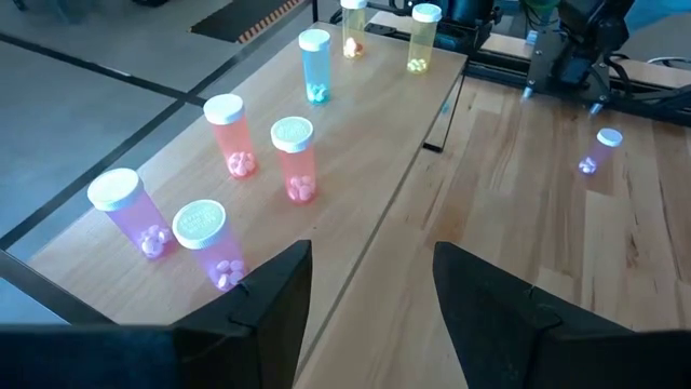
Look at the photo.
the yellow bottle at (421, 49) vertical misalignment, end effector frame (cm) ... 7.6 up
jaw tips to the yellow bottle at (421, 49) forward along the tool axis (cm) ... 28.2
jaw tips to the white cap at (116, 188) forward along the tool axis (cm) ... 8.1
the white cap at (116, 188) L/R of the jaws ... left
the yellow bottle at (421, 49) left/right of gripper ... right
